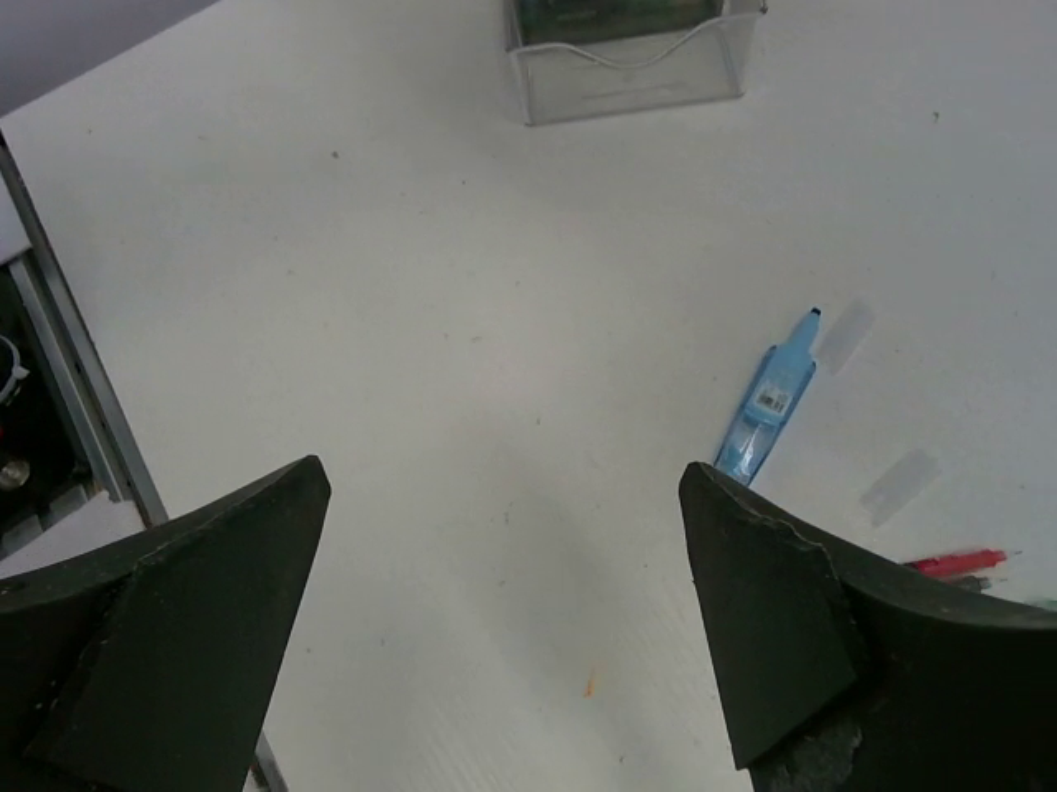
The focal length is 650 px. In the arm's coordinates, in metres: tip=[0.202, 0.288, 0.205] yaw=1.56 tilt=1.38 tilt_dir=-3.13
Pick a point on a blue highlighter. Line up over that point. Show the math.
Blue highlighter: pixel (783, 375)
Spot straight below the gripper: (568, 618)
Error right in the image ~ 0.117 m
Error up in the image ~ 0.117 m
Image right, in the arm's axes = (cos(yaw), sin(yaw)) = (cos(1.56), sin(1.56)) = (0.011, 1.000)
Image up, in the arm's axes = (-sin(yaw), cos(yaw)) = (-1.000, 0.011)
Move = error right * image right + error up * image up = 0.117 * (0.011, 1.000) + 0.117 * (-1.000, 0.011) = (-0.116, 0.118) m
Target = tip + move = (0.202, 0.288) + (-0.116, 0.118) = (0.086, 0.406) m
Length of the move = sqrt((-0.116)**2 + 0.118**2) = 0.165 m
Lined up before the move (within 0.02 m)? 0.165 >= 0.02, so no
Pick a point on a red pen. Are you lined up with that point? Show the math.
Red pen: pixel (952, 565)
Spot straight below the gripper: (568, 618)
Error right in the image ~ 0.177 m
Error up in the image ~ 0.018 m
Image right, in the arm's axes = (cos(yaw), sin(yaw)) = (cos(1.56), sin(1.56)) = (0.011, 1.000)
Image up, in the arm's axes = (-sin(yaw), cos(yaw)) = (-1.000, 0.011)
Move = error right * image right + error up * image up = 0.177 * (0.011, 1.000) + 0.018 * (-1.000, 0.011) = (-0.016, 0.177) m
Target = tip + move = (0.202, 0.288) + (-0.016, 0.177) = (0.186, 0.465) m
Length of the move = sqrt((-0.016)**2 + 0.177**2) = 0.178 m
Lined up (within 0.02 m)? 0.178 >= 0.02, so no
